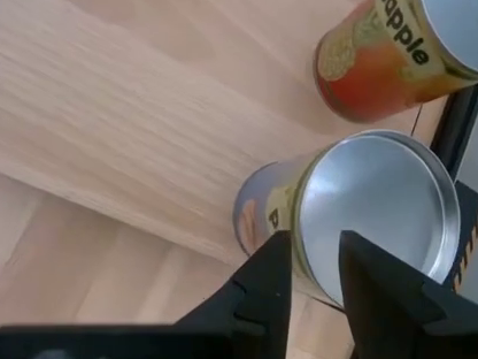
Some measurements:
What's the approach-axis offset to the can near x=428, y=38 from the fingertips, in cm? Approximately 7.0 cm.
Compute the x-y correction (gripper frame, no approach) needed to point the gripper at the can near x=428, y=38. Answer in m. It's 0.051 m to the right and 0.061 m up in the gripper's frame.
